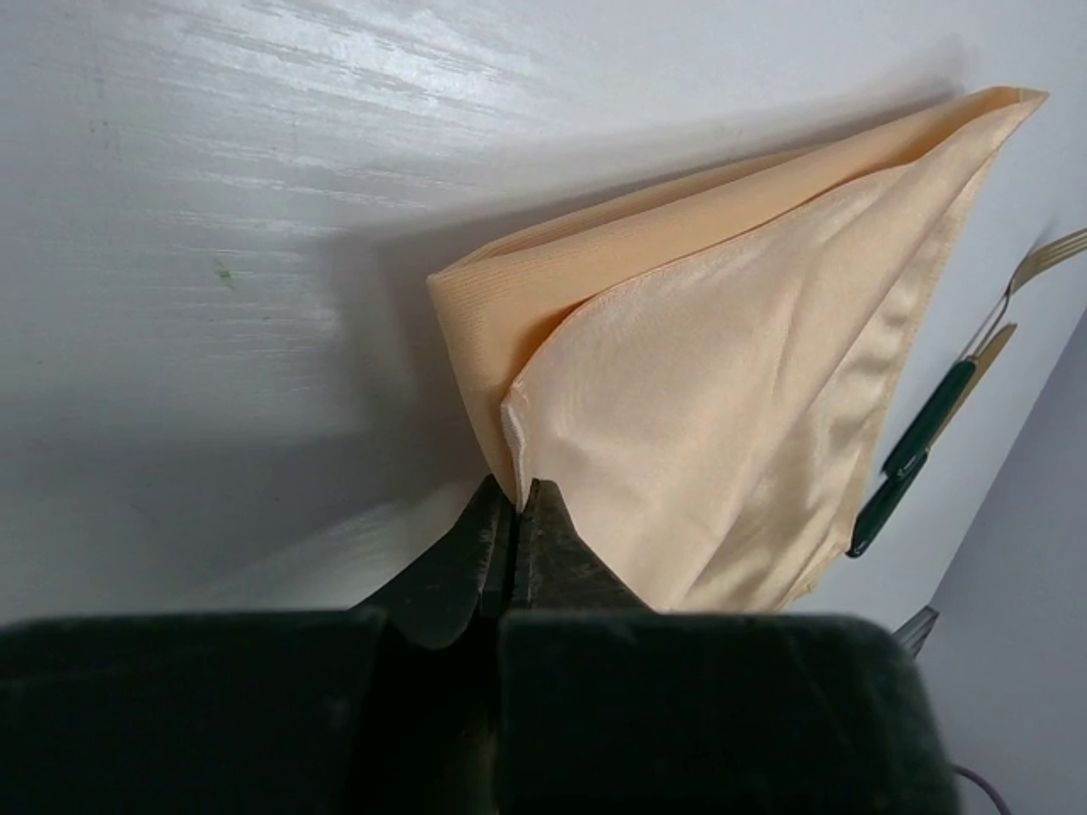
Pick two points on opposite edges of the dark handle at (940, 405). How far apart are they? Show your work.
Real size ≈ 8.6 cm
Edges: (890, 477), (972, 360)
Size in the image = √((972 − 890)² + (477 − 360)²) = 143 px
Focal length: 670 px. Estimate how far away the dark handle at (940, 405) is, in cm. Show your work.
Depth = focal length × real size / size in the image = 670 × 8.6 / 143 = 40.3 cm
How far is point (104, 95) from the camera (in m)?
0.083
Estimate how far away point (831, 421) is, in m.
0.279
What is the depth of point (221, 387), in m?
0.109
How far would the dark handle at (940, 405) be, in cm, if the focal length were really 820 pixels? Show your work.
Depth = focal length × real size / size in the image = 820 × 8.6 / 143 = 49.3 cm
